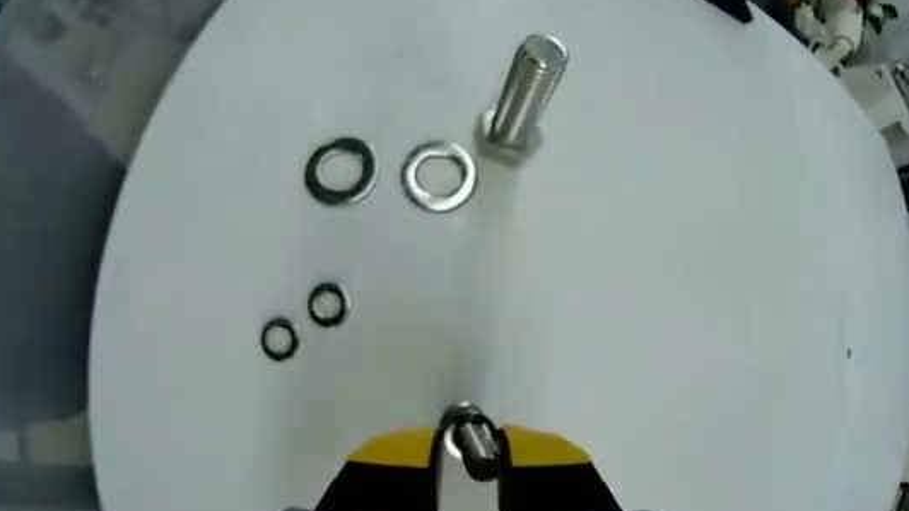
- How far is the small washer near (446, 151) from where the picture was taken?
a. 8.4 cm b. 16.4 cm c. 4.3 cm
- b
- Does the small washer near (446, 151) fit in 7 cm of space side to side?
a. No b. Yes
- b
